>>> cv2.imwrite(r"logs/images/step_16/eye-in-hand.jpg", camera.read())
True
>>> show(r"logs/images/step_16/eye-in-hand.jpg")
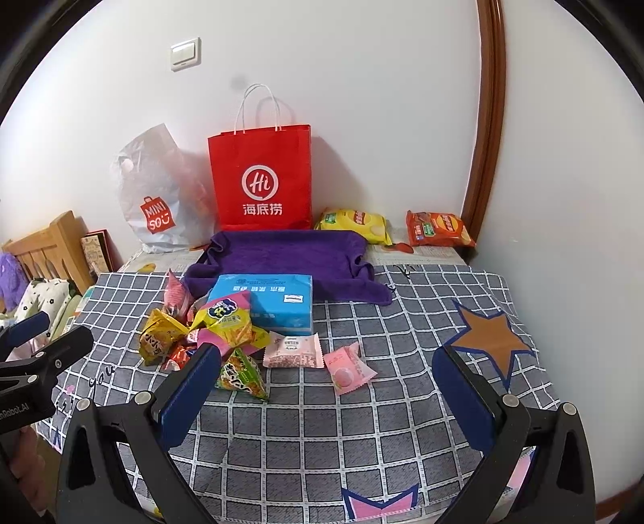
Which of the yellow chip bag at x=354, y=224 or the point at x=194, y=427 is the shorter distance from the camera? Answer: point at x=194, y=427
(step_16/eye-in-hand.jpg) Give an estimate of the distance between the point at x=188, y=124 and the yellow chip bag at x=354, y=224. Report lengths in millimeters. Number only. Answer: 520
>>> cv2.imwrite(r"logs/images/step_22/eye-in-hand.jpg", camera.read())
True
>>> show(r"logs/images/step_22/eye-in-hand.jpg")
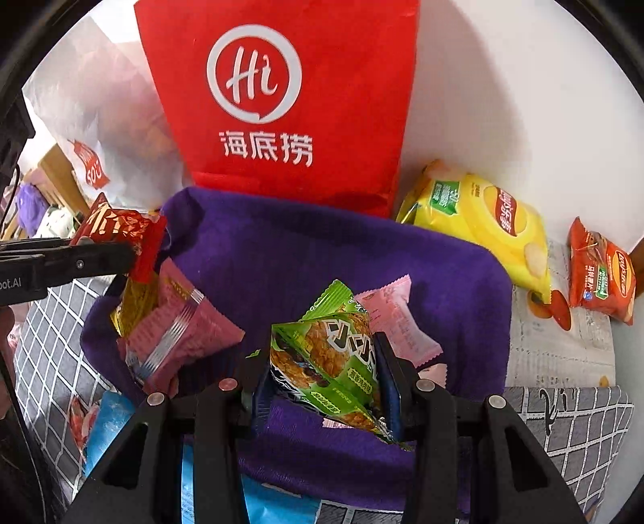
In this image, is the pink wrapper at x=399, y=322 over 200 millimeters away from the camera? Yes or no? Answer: no
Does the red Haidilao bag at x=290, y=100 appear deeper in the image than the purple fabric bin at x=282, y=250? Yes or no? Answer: no
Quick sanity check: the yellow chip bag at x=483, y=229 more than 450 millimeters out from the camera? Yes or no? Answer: no
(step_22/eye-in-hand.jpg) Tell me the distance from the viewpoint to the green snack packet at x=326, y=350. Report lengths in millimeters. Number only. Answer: 88
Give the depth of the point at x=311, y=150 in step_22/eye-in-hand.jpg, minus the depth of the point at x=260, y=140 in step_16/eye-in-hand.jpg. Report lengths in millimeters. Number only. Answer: -276
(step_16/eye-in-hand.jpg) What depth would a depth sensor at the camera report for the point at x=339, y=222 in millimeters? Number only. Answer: 594
